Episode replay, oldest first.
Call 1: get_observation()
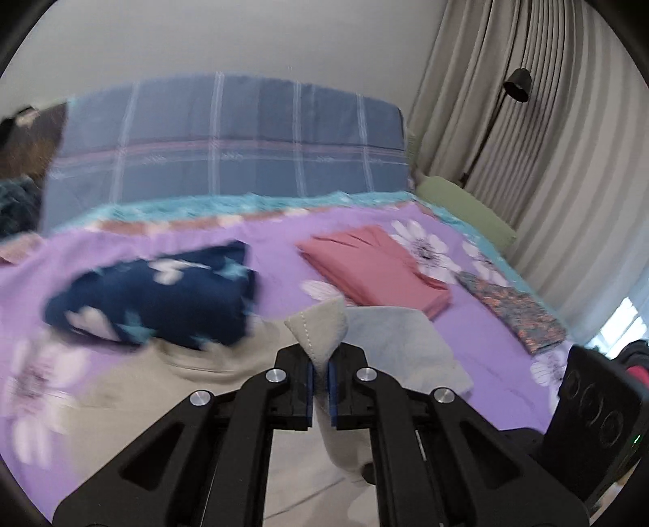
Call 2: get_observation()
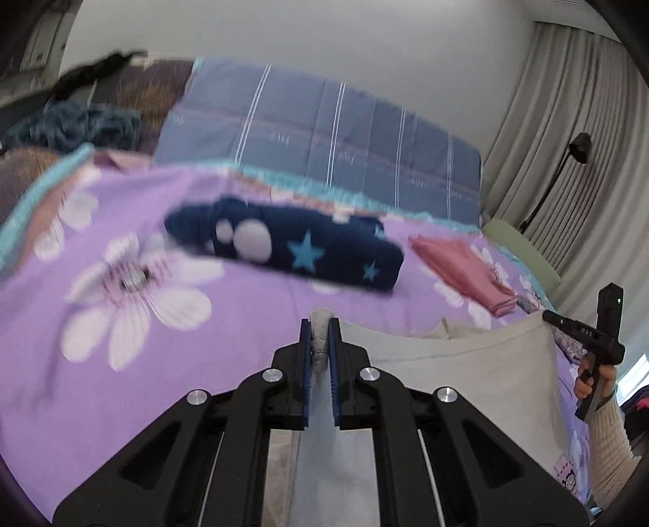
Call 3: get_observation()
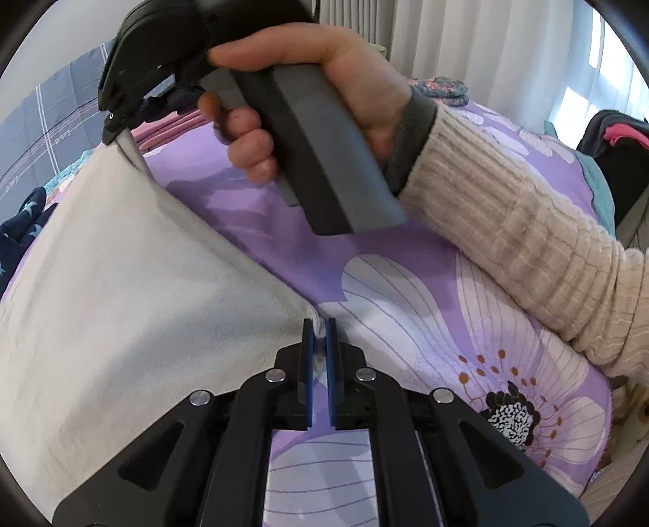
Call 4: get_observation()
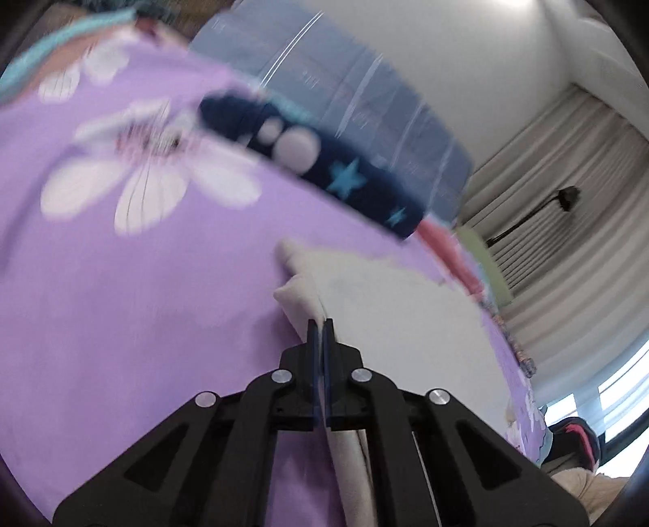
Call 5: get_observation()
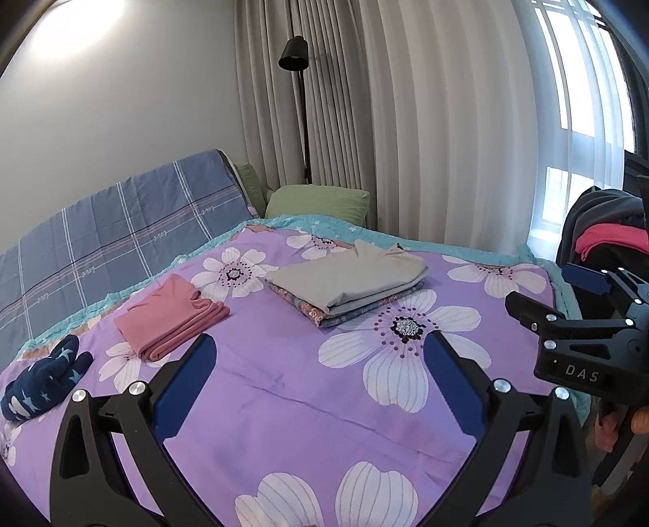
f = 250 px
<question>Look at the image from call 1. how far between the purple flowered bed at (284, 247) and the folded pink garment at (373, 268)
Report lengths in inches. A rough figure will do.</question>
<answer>about 8 in</answer>
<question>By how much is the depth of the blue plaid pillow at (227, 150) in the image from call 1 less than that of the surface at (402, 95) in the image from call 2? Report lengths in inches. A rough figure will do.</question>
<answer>12 in</answer>
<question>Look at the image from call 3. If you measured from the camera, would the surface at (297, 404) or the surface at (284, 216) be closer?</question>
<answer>the surface at (297, 404)</answer>
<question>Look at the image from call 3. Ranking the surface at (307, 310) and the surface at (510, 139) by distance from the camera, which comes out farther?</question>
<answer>the surface at (510, 139)</answer>
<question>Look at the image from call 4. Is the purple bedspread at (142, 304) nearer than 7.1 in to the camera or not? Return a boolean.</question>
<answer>true</answer>
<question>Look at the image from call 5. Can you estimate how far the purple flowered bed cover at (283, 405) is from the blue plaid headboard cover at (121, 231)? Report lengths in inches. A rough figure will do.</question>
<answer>about 40 in</answer>
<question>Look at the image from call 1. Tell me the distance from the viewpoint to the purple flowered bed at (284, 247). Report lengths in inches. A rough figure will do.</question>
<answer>about 21 in</answer>
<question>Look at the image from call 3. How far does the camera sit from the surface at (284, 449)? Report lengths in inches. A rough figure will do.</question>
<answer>about 3 in</answer>
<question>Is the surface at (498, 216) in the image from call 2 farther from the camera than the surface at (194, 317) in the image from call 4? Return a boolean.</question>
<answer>true</answer>
